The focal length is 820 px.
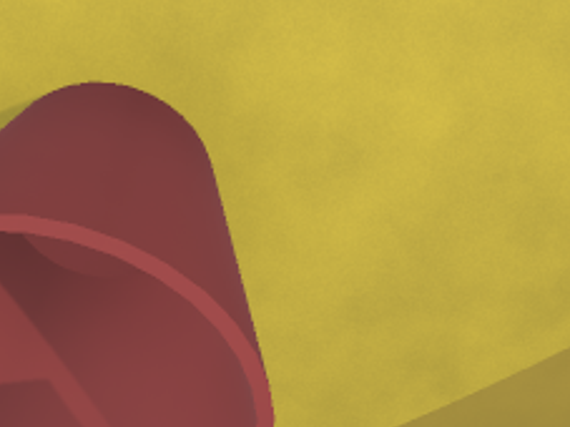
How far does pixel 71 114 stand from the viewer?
0.169 m

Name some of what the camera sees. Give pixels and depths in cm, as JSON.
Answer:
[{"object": "cup", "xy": [46, 330], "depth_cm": 20.2}]

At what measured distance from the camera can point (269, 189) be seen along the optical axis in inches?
8.53

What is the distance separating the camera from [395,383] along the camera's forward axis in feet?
0.829

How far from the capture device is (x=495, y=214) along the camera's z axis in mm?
224

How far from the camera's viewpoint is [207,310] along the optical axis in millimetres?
125

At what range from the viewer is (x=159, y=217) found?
0.135 meters

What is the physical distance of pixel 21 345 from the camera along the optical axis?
19.4 centimetres

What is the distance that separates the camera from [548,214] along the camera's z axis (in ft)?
0.738
